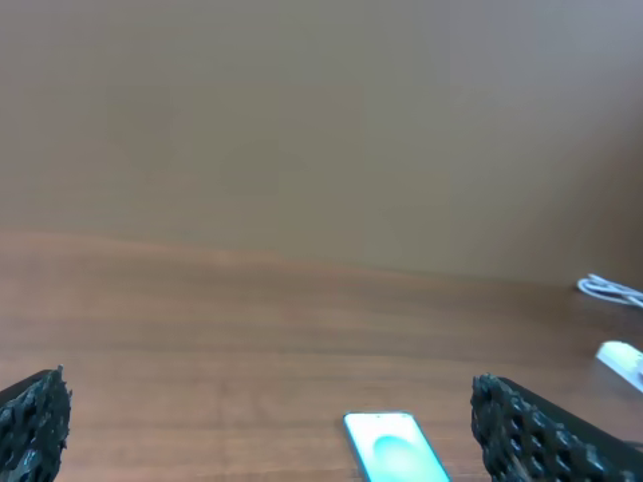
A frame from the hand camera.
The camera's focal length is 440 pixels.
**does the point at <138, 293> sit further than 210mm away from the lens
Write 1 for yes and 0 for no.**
1

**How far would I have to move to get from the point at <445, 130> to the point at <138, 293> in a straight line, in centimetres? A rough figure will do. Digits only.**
49

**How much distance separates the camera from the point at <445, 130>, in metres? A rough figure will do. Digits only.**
0.67

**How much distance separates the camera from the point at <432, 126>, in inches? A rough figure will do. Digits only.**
26

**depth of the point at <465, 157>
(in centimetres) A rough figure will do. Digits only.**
70

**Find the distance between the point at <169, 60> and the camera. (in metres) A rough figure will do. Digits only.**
0.52

